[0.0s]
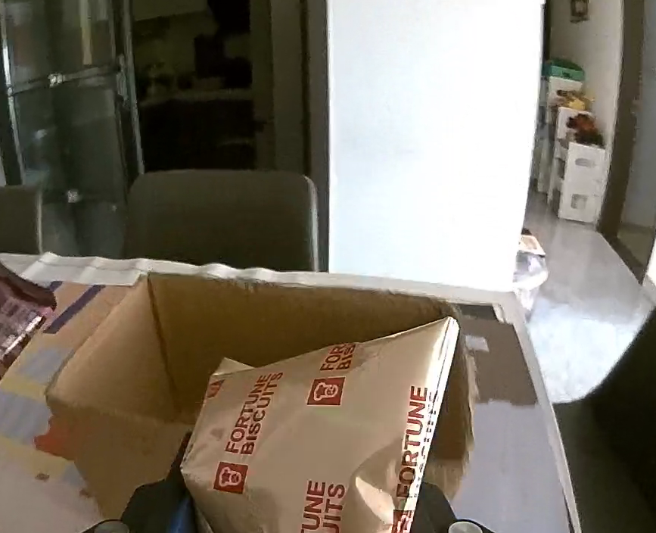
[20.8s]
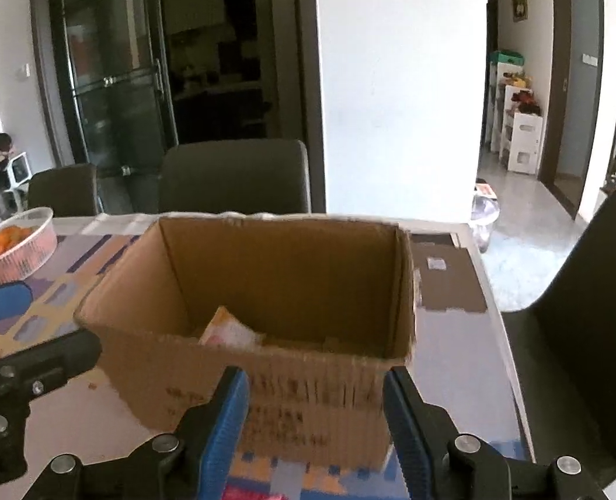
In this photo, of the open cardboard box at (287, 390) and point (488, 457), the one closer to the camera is point (488, 457).
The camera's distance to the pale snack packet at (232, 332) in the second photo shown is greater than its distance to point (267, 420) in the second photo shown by 0.1 m.
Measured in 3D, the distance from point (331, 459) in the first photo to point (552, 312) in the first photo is 2.2 m.
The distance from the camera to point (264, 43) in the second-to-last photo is 1.5 m.
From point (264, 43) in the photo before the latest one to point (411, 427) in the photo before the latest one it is 1.6 m.
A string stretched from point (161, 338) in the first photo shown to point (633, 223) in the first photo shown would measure 3.5 m.
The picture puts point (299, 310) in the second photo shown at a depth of 0.4 m.
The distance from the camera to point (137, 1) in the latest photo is 1.3 m.
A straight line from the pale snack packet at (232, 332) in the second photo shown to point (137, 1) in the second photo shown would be 1.7 m long.
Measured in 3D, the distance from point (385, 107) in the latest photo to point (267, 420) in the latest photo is 1.2 m.
